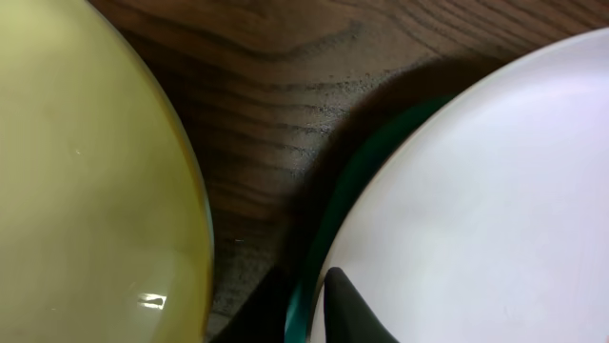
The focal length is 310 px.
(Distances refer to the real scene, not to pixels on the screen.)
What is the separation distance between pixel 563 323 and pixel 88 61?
21.1 centimetres

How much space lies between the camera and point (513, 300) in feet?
0.424

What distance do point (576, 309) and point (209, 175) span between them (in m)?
0.165

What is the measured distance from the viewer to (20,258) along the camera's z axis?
105mm

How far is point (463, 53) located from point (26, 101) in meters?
0.153

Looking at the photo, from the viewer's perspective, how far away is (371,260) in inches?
4.40

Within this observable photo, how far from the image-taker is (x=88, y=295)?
4.28 inches

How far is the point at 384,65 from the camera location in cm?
11.5

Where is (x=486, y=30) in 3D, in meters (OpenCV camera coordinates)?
(0.070, -0.054, 0.118)

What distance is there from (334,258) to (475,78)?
8.7cm

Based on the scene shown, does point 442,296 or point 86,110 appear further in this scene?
point 442,296

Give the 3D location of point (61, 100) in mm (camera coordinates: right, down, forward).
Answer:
(-79, -23, 98)

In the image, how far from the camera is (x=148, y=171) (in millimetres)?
104

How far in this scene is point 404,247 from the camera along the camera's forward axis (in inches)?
4.53

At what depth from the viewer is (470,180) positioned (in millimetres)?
114
